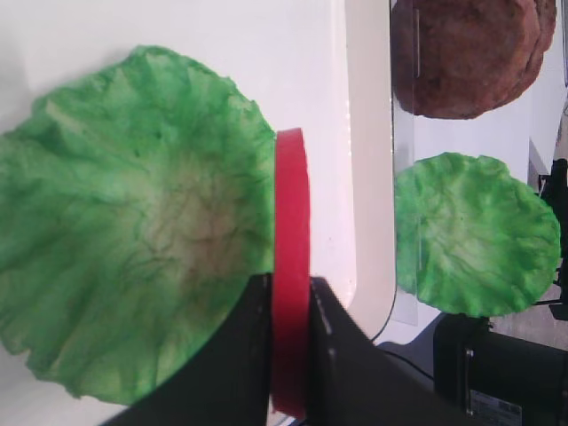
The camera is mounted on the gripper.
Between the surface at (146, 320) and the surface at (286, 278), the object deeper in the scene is the surface at (146, 320).
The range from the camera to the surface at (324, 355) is 0.079 meters.
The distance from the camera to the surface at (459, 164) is 0.294 meters.
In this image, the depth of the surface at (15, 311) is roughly 0.117 meters.
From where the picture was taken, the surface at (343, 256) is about 0.274 meters away.
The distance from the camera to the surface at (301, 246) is 0.100 meters.
